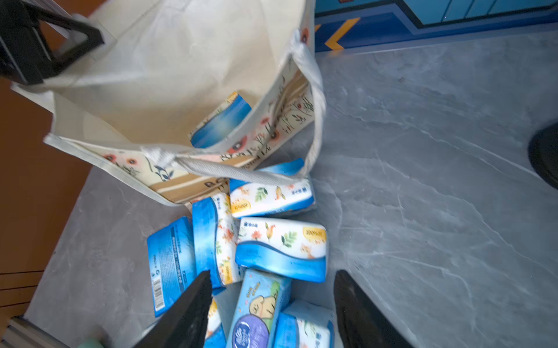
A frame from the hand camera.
Q1. Operator question: is the barcode at (157, 289) to the gripper's left in this view? (yes/no)
A1. yes

Q2. Shift the hand to face the light-blue tissue pack at (264, 297): how much over and up or down? Answer in a sentence.
A2. Shift 13mm left and 160mm down.

Q3. Does the TCP fall short of the light-blue tissue pack at (264, 297) after 160mm along its heading? (yes/no)
A3. no

Q4. distance gripper fingertips→the bag at (184, 52)? Tell me briefly.
A4. 371mm, roughly.

Q5. Are my fingertips within 700mm of the blue pack at (171, 242)? (yes/no)
A5. yes

Q6. Robot self-check: advance 90mm in gripper direction; still short of the barcode at (157, 289)? (yes/no)
A6. yes

